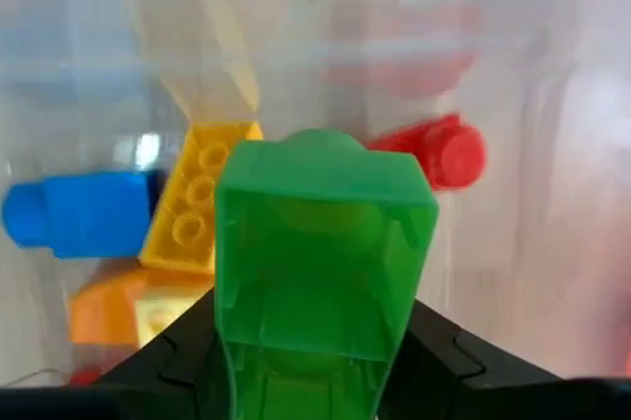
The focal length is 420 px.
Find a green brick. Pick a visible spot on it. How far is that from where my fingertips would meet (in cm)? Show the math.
Where the fingertips would meet: at (305, 302), depth ≈ 10.9 cm
Green brick: at (318, 277), depth ≈ 7.4 cm
Forward = object depth - fingertip depth = 7.4 - 10.9 = -3.5 cm
Right of the fingertips ≈ -0.1 cm
Down from the fingertips ≈ -1.0 cm
Total distance = √(forward² + right² + down²) = √((-3.5)² + (-0.1)² + (-1.0)²) = 3.6 cm
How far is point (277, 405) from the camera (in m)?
0.085
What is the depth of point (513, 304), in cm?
22.7
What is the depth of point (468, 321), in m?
0.226
